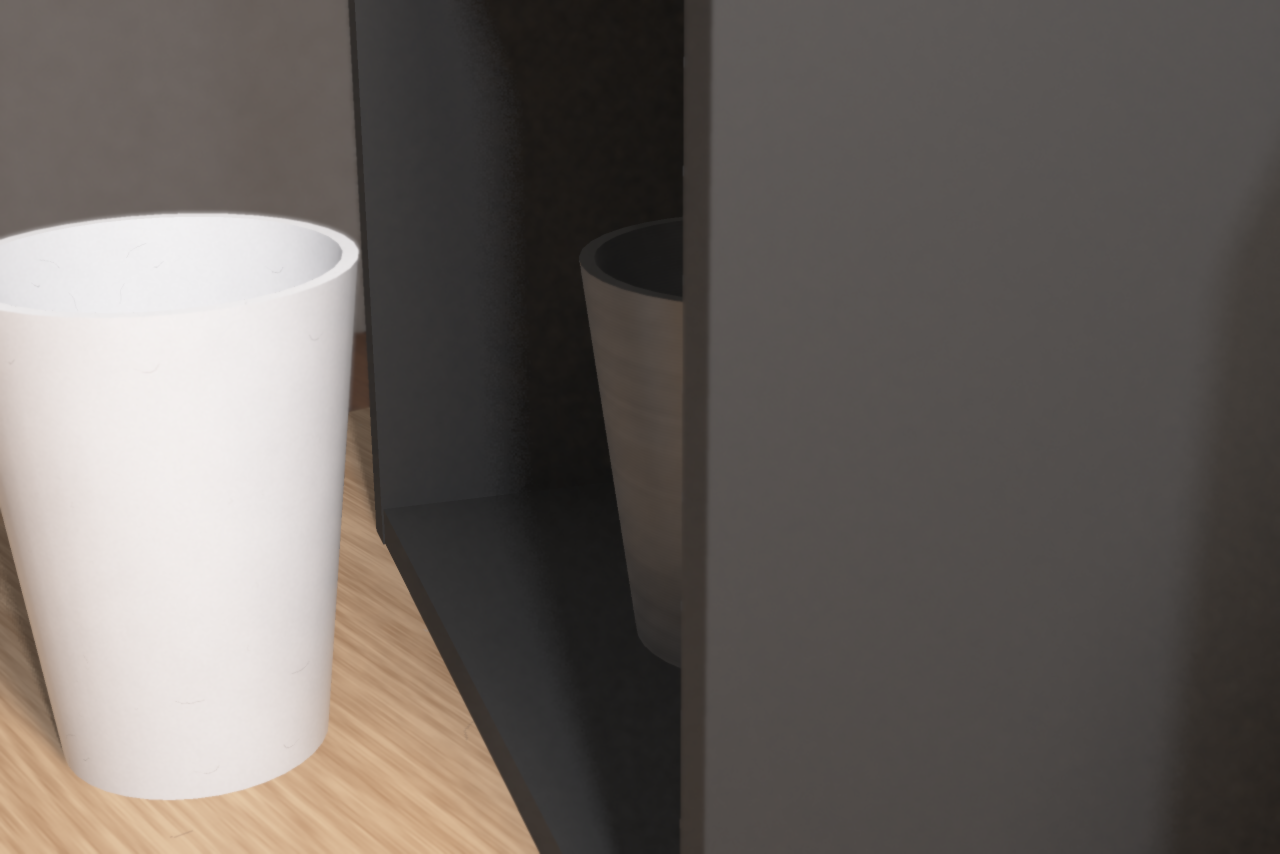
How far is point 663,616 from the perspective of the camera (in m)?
0.391

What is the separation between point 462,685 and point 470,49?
148 mm

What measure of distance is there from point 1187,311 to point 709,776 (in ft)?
0.279

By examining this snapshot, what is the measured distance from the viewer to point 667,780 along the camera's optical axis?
35.2 cm

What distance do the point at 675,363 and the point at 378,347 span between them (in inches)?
4.84

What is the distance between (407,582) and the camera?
45.3 centimetres

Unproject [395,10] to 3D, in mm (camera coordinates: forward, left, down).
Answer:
(437, 56, -95)

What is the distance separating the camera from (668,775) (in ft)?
1.159

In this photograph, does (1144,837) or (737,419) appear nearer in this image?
(737,419)

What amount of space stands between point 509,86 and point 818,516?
0.238m

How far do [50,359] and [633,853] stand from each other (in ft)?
0.426

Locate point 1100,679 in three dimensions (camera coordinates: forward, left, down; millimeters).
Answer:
(259, -62, 34)

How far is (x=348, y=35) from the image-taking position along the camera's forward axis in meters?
3.570

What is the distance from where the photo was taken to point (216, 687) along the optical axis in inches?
13.98

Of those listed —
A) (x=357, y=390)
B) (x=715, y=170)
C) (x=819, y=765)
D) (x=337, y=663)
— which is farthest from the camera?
(x=357, y=390)

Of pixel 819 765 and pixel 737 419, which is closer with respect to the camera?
pixel 737 419

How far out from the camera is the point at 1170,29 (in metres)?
0.231

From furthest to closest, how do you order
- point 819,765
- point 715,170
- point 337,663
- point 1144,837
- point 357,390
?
point 357,390
point 337,663
point 1144,837
point 819,765
point 715,170

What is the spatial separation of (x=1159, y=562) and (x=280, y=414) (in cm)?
15.9

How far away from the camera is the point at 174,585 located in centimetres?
34.4

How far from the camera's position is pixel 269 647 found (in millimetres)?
358

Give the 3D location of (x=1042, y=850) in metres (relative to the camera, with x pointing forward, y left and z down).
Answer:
(0.266, -0.056, 0.059)
